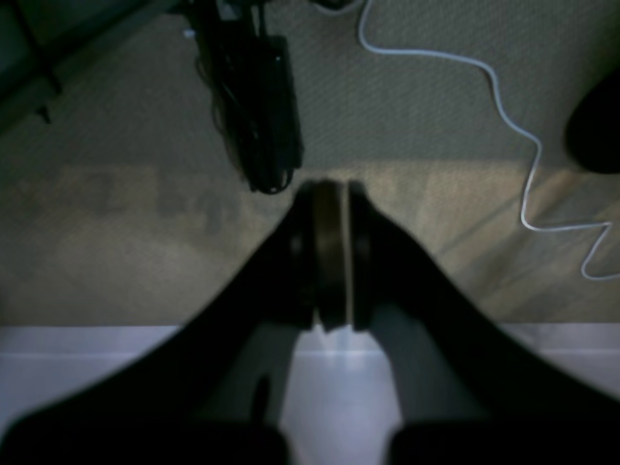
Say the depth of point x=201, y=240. Approx. 82.2 centimetres
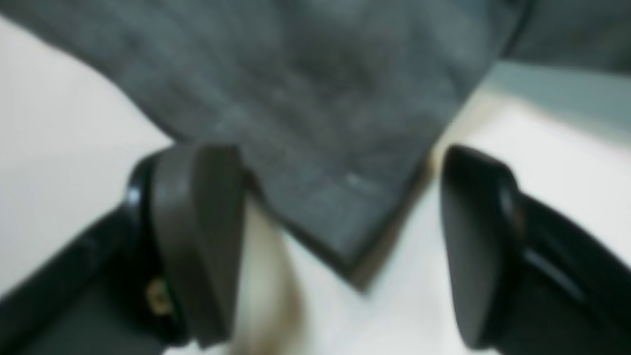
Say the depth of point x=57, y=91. Approx. 12.8 centimetres
